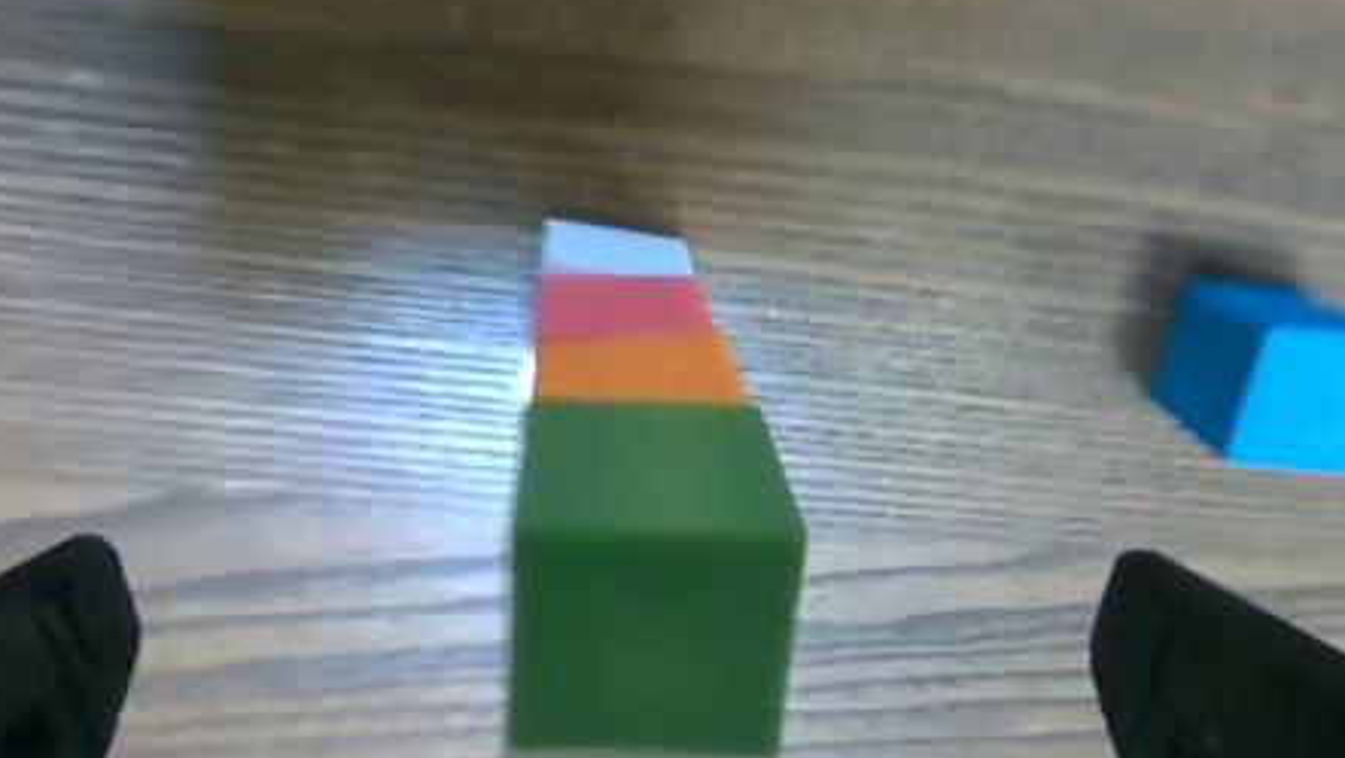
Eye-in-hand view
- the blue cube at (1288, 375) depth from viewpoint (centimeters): 16.8
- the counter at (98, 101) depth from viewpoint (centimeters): 17.5
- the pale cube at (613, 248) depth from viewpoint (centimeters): 17.3
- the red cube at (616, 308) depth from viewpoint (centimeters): 14.4
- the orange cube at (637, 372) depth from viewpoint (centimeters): 12.0
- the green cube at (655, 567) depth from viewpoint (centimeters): 8.5
